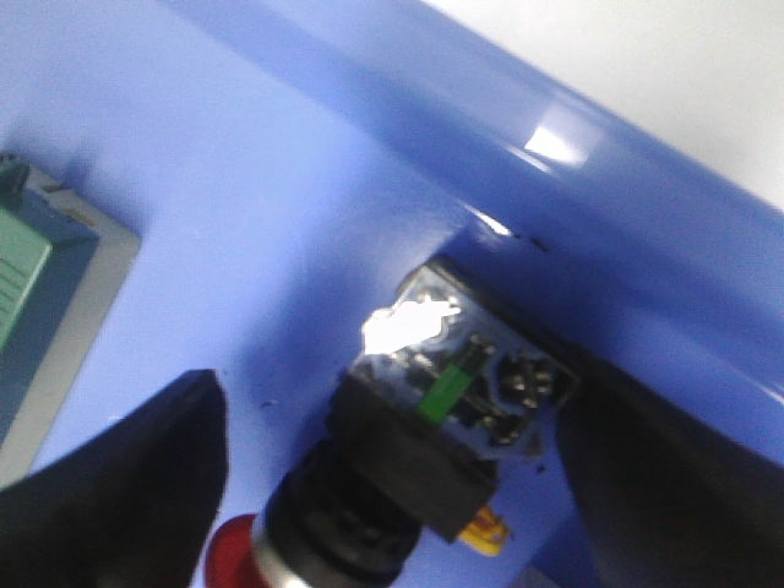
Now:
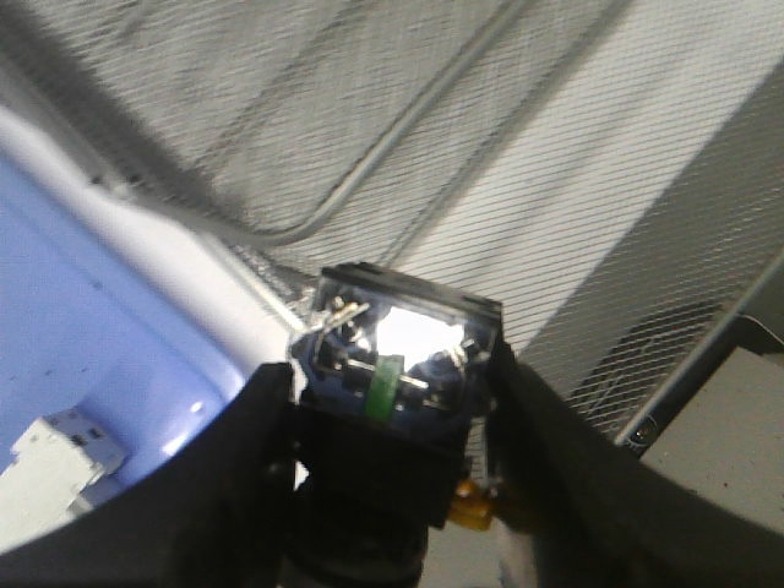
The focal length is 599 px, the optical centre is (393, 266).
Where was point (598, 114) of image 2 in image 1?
out of view
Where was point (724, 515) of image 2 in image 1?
on the gripper
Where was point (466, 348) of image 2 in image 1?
moved
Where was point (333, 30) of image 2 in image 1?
out of view
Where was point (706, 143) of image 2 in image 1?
out of view
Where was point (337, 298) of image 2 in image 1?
moved
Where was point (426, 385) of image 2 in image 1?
moved
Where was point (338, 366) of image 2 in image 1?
moved
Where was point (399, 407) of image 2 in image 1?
moved
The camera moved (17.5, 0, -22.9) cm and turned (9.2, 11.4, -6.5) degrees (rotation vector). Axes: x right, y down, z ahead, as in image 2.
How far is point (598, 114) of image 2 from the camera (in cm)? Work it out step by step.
Match in image 1: out of view, so can't triangulate
Depth ≈ 35.9 cm
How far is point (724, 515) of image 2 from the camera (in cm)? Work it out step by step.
Match in image 1: it moves with the camera, so can't triangulate
Depth ≈ 6.9 cm
